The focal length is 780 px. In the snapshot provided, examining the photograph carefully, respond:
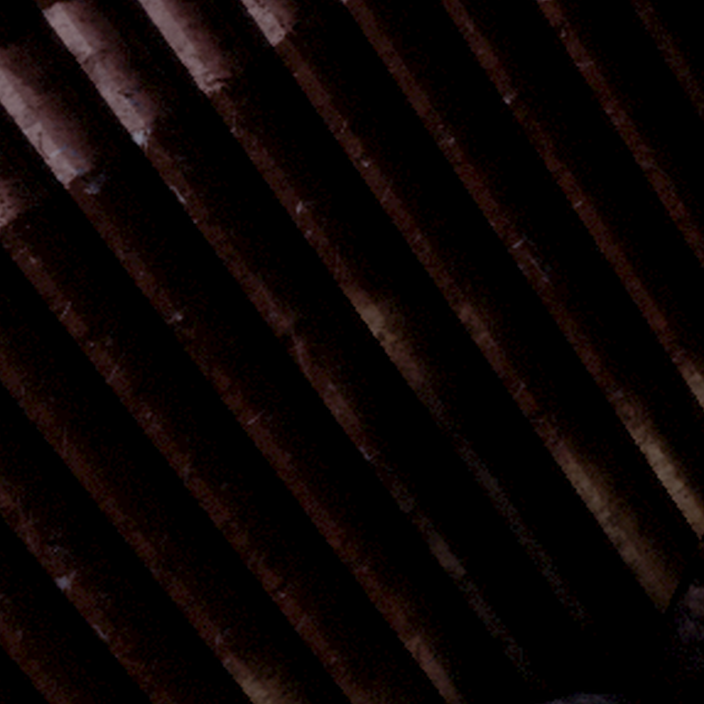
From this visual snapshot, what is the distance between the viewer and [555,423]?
203 inches

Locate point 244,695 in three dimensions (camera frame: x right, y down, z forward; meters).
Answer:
(-0.60, 2.16, 5.86)

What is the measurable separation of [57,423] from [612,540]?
11.8ft

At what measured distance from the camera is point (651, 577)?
5.33 meters

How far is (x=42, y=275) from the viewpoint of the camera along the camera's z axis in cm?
523

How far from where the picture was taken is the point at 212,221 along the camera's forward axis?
5.02 meters

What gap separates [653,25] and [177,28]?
290 centimetres

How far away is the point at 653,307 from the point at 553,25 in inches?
75.6

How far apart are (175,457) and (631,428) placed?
9.54 feet

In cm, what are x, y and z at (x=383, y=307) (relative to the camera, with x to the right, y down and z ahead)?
(24, -30, 509)

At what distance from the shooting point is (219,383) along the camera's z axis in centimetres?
529

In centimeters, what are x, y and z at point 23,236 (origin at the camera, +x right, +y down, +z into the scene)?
(-190, -75, 519)

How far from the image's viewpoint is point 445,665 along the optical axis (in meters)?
5.66

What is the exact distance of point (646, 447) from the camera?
201 inches

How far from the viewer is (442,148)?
15.5 feet

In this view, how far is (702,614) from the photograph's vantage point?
16.1 feet

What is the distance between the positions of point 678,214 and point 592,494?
193 cm

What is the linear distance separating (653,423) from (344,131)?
9.14 feet
